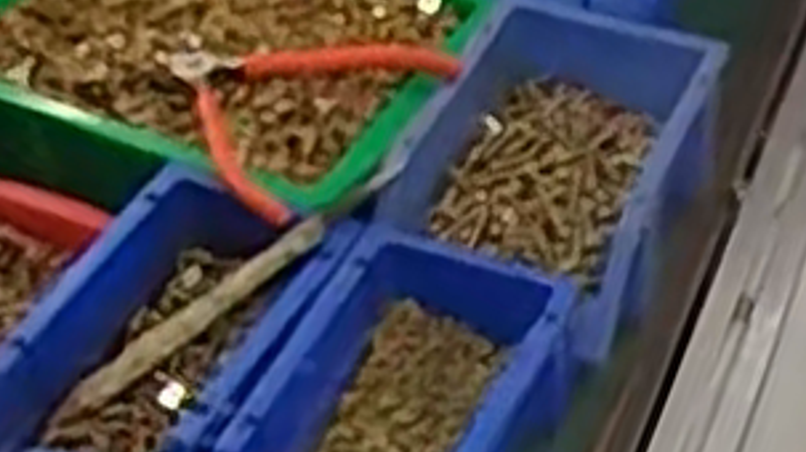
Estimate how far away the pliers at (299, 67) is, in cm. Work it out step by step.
Edge pixels: (180, 80), (460, 61)
Physical size parallel to the image plane ≈ 13.4 cm
Size in the image = √((460 - 180)² + (80 - 61)²) = 281 px
Focal length ≈ 1690 px
Depth = focal length × physical size / size in the image = 1690 × 13.4 / 281 = 80.6 cm
